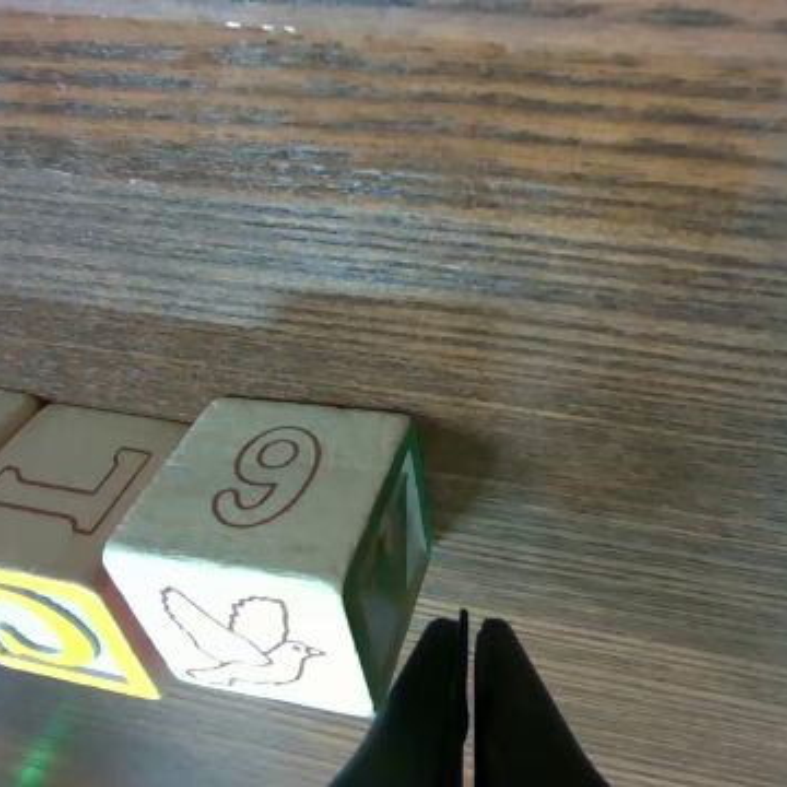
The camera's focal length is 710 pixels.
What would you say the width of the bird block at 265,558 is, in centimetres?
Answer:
4.0 centimetres.
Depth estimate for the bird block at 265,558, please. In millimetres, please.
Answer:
80 millimetres.
